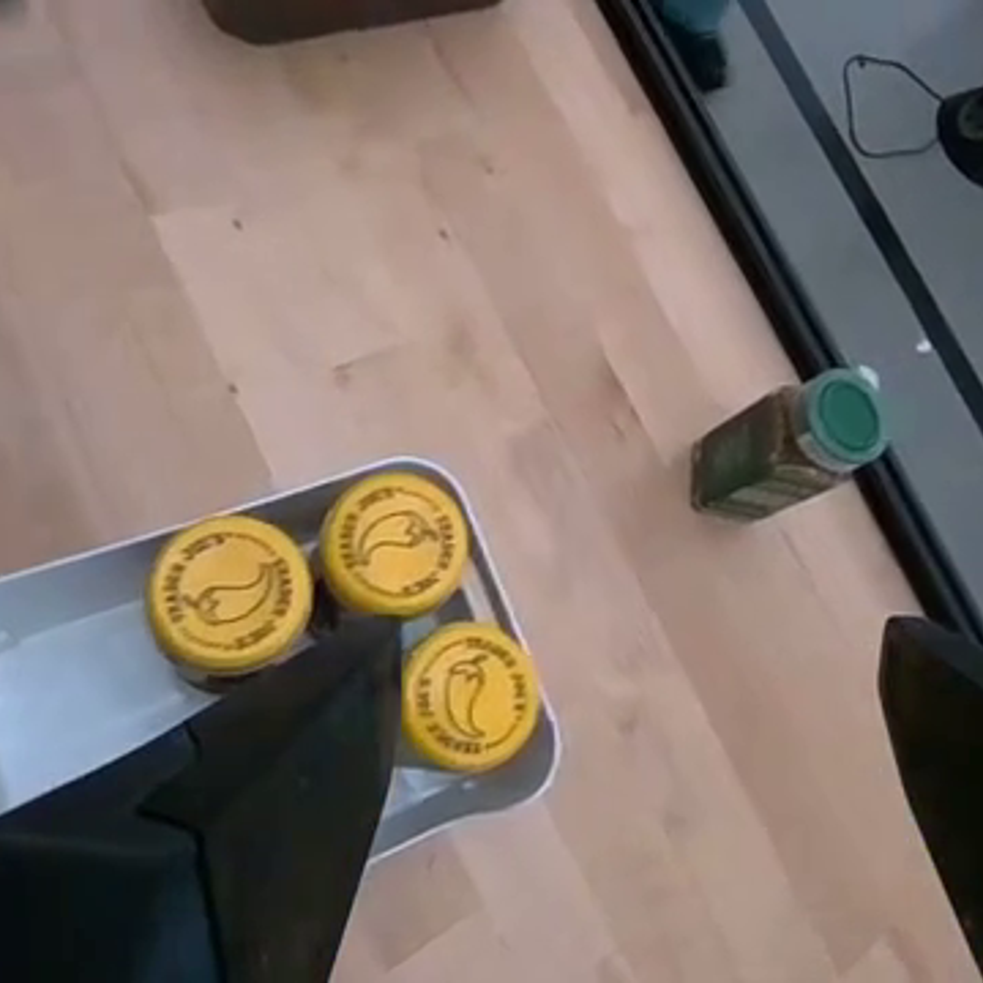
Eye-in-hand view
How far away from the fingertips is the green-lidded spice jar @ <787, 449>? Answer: 307 mm.
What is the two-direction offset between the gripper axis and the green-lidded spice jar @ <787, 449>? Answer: Right 91 mm, down 64 mm.
